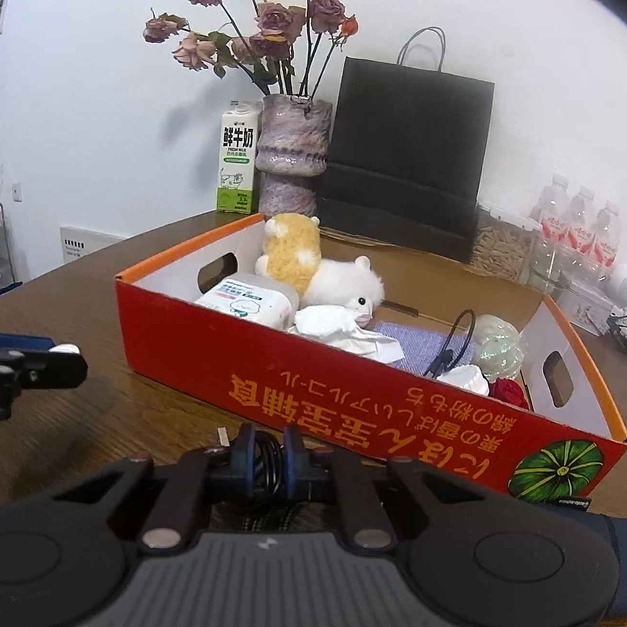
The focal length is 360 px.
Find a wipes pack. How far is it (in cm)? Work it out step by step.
Position in the image: (249, 301)
Opposite edges: (214, 286), (294, 311)
Apparent size = √((294 - 214)² + (311 - 286)²) = 84 px
Actual size ≈ 6.4 cm
Depth = focal length × actual size / apparent size = 360 × 6.4 / 84 = 27.4 cm
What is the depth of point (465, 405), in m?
0.15
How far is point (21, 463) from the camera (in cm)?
16.8
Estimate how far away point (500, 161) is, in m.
0.48
